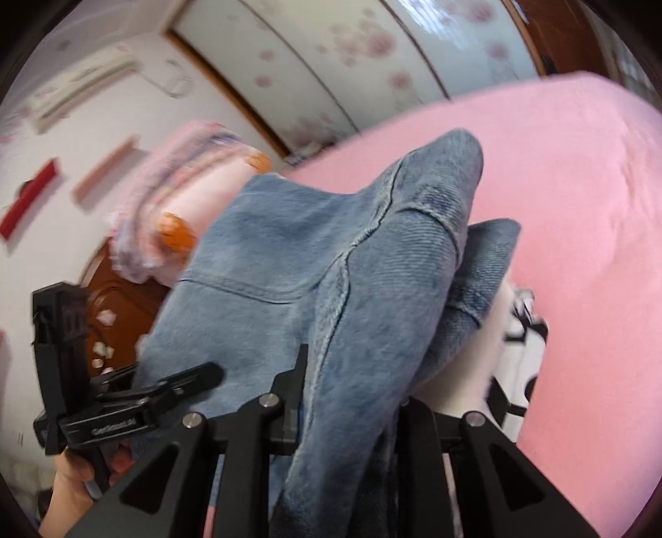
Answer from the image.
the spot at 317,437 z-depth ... 6.2 centimetres
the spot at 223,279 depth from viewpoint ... 17.6 centimetres
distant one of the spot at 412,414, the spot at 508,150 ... the spot at 508,150
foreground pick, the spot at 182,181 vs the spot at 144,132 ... the spot at 182,181
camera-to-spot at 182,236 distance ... 70.2 centimetres
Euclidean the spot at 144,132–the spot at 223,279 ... 168.1 centimetres
